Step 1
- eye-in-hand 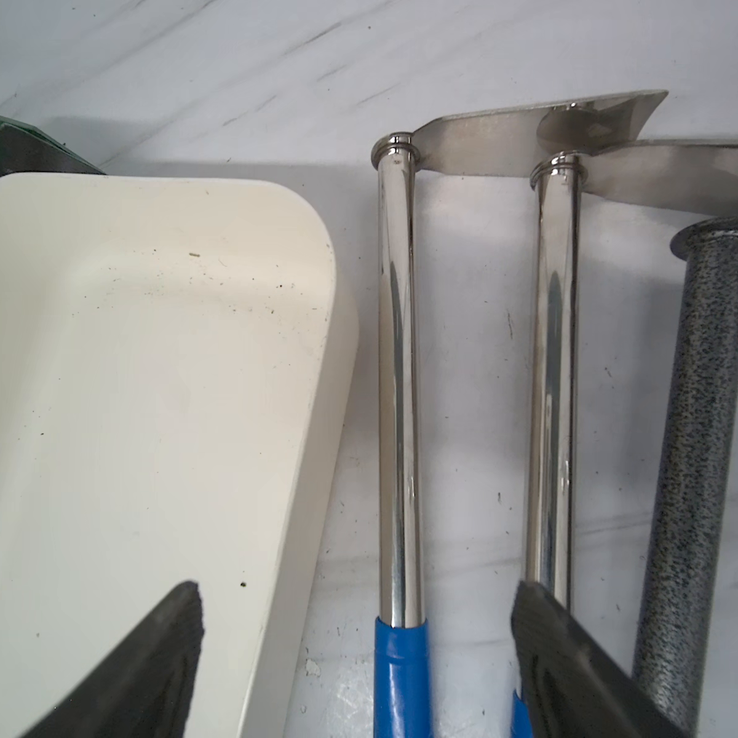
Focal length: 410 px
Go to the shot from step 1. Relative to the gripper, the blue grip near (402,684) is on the right.
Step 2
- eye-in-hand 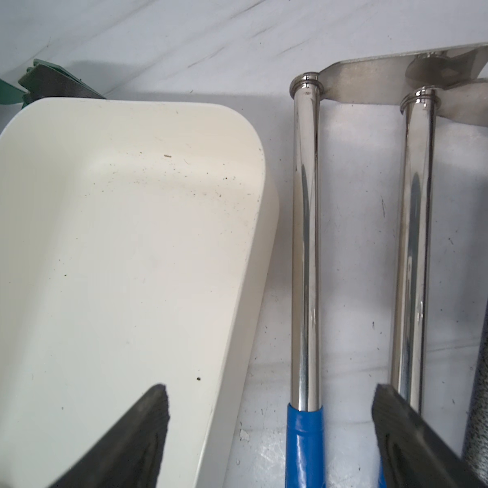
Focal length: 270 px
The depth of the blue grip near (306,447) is 18.3 cm.
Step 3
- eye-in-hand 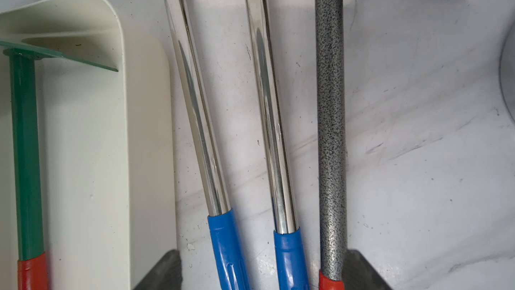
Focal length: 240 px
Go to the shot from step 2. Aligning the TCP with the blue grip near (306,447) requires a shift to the right.
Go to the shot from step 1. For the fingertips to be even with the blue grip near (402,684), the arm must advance 4.6 cm.
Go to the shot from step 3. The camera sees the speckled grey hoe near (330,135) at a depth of 19.5 cm.
